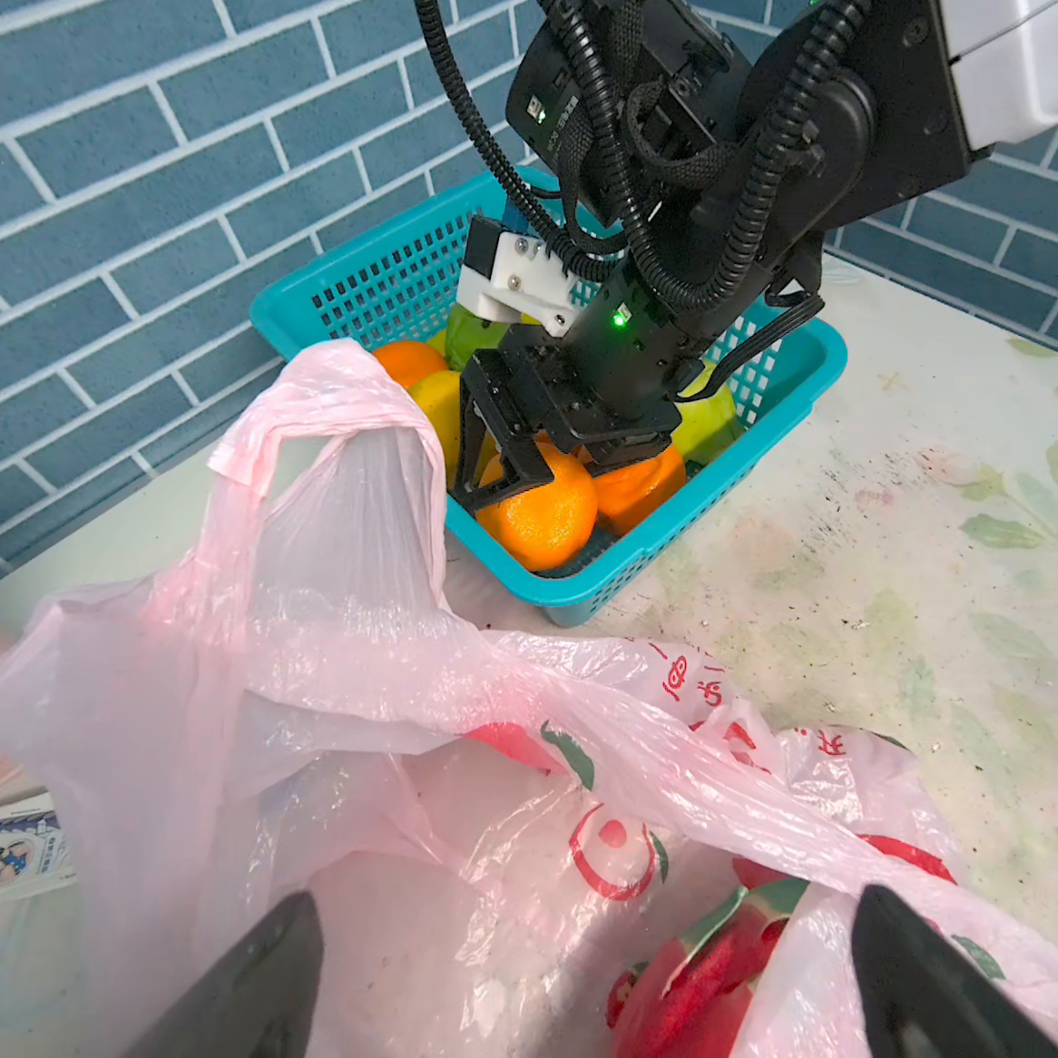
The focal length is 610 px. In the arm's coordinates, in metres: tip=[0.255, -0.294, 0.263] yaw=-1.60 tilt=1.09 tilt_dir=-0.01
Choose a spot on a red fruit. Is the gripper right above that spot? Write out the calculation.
Red fruit: at (714, 968)
Where the gripper would land: (593, 996)
Offset right in the picture ≈ 0.049 m
Offset up in the picture ≈ 0.005 m
Picture right, in the arm's axes = (cos(yaw), sin(yaw)) = (cos(-1.60), sin(-1.60)) = (-0.029, -1.000)
Picture up, in the arm's axes = (-sin(yaw), cos(yaw)) = (1.000, -0.029)
Move = offset right · picture right + offset up · picture up = 0.049 · (-0.029, -1.000) + 0.005 · (1.000, -0.029) = (0.004, -0.049) m
Target = tip + move = (0.255, -0.294) + (0.004, -0.049) = (0.259, -0.343) m
Distance to move = √(0.004² + (-0.049)²) = 0.049 m
Lined up (within 0.02 m)? 0.049 ≥ 0.02, so no
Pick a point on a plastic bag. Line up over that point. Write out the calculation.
Plastic bag: at (317, 687)
Where the gripper would land: (593, 996)
Offset right in the picture ≈ -0.092 m
Offset up in the picture ≈ 0.078 m
Picture right, in the arm's axes = (cos(yaw), sin(yaw)) = (cos(-1.60), sin(-1.60)) = (-0.029, -1.000)
Picture up, in the arm's axes = (-sin(yaw), cos(yaw)) = (1.000, -0.029)
Move = offset right · picture right + offset up · picture up = -0.092 · (-0.029, -1.000) + 0.078 · (1.000, -0.029) = (0.081, 0.090) m
Target = tip + move = (0.255, -0.294) + (0.081, 0.090) = (0.336, -0.204) m
Distance to move = √(0.081² + 0.090²) = 0.121 m
Lined up already (within 0.02 m)? 0.121 ≥ 0.02, so no
